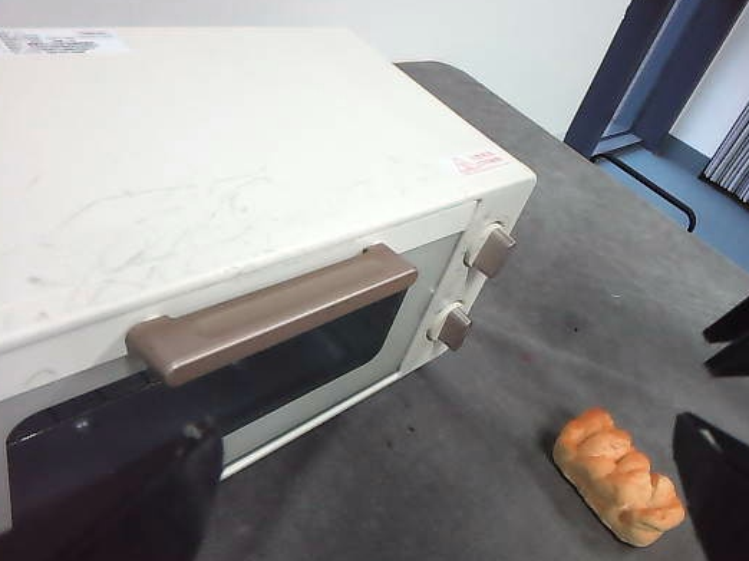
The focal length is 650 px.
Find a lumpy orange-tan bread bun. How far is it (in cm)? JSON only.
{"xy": [634, 500], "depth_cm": 46.9}
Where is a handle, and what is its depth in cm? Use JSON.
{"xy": [182, 349], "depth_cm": 24.1}
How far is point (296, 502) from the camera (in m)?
0.425
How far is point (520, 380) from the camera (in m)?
0.594
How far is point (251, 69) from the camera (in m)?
0.404
